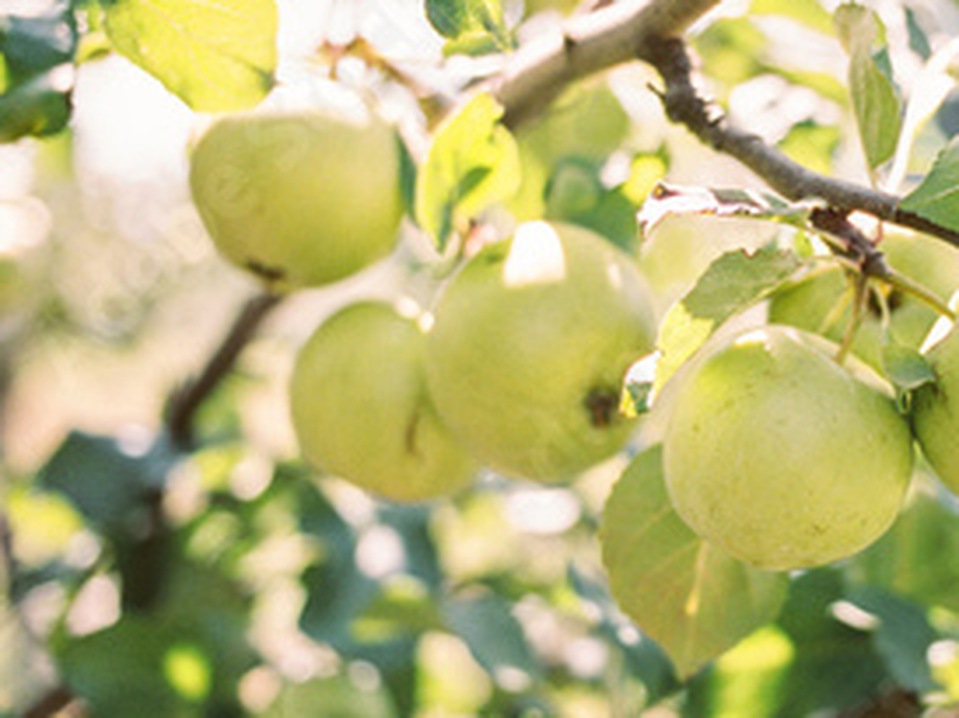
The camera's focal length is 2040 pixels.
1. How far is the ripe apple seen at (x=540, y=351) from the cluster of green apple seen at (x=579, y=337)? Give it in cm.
1.1
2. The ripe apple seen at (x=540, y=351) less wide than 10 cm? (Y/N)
Y
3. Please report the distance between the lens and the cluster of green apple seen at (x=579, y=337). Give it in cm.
53.1
